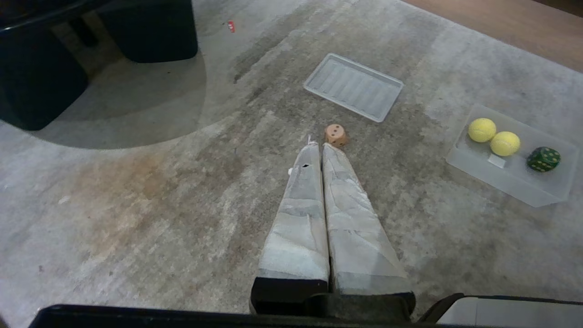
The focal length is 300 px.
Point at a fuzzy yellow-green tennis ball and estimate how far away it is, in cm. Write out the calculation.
Location: (483, 126)
Edges: (482, 118), (482, 142)
Size in pixels = 142 - 118 = 24 px
True size: about 6.6 cm
Depth = focal length * true size / size in pixels = 300 * 6.6 / 24 = 82.5 cm
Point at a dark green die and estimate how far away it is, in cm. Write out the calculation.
Location: (543, 160)
Edges: (539, 171), (548, 147)
Size in pixels = sqrt((548 - 539)^2 + (171 - 147)^2) = 26 px
True size: about 6.4 cm
Depth = focal length * true size / size in pixels = 300 * 6.4 / 26 = 73.8 cm
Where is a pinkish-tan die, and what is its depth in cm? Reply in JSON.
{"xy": [337, 138], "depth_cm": 79.1}
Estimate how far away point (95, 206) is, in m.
0.76
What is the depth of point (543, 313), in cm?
41.1
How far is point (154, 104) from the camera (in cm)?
91.4
